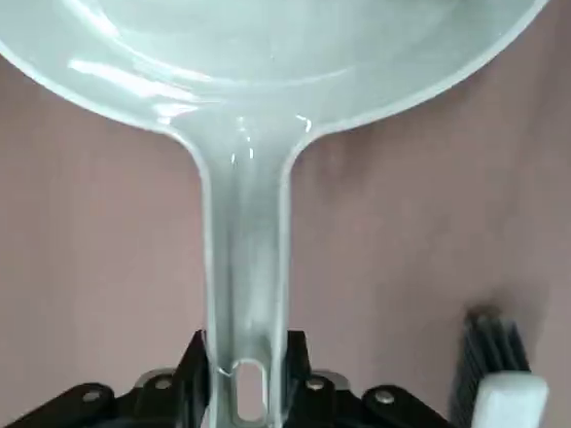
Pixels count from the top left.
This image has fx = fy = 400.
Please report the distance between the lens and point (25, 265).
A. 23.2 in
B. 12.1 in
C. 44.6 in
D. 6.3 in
B
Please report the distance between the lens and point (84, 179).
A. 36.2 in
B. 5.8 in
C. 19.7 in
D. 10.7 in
D
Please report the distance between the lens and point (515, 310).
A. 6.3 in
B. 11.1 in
B
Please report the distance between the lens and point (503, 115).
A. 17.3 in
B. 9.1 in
B
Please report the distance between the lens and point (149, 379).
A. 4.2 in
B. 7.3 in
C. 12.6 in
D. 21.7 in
A
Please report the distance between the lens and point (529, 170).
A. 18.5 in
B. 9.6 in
B
